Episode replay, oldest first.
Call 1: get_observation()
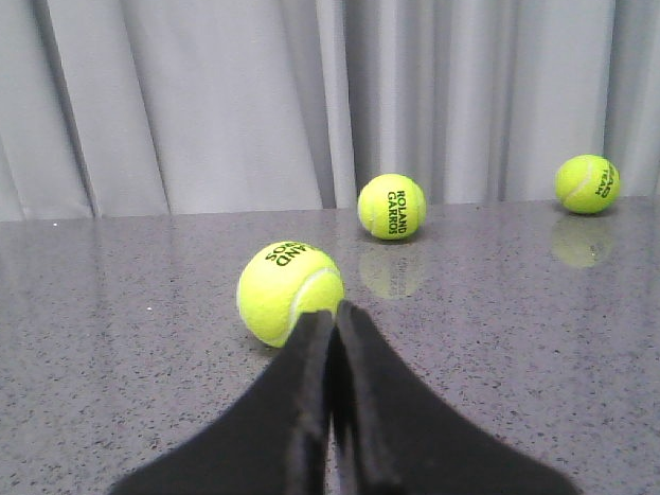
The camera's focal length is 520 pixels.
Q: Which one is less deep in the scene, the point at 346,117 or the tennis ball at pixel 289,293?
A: the tennis ball at pixel 289,293
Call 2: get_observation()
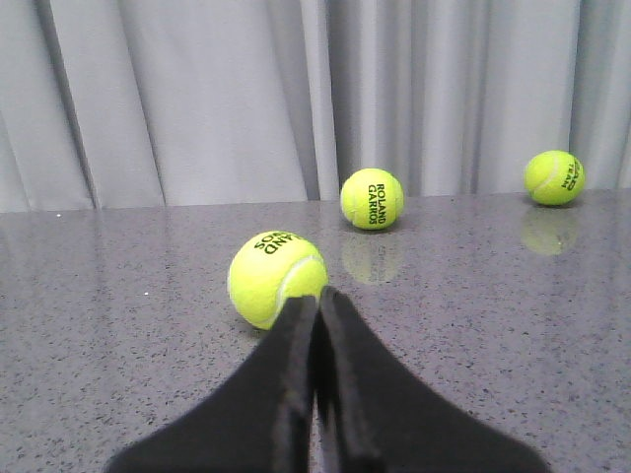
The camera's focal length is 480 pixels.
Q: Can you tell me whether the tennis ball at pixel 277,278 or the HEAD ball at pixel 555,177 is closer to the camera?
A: the tennis ball
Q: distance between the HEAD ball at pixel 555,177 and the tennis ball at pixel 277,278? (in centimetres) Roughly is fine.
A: approx. 40 cm
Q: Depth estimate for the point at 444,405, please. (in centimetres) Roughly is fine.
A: approx. 7 cm
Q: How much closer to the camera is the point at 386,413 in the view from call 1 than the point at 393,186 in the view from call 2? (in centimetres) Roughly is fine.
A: 44 cm
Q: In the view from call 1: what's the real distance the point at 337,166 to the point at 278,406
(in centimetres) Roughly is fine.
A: approx. 59 cm
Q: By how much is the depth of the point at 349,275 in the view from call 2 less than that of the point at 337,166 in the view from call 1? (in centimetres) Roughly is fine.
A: 23 cm
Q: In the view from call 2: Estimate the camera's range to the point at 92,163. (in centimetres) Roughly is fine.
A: approx. 65 cm
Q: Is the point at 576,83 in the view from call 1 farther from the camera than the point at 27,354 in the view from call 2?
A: yes
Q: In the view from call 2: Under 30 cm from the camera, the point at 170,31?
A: no
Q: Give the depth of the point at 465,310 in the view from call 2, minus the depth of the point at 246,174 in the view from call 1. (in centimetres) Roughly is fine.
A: -31 cm
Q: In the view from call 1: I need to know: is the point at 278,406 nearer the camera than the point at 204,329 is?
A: yes
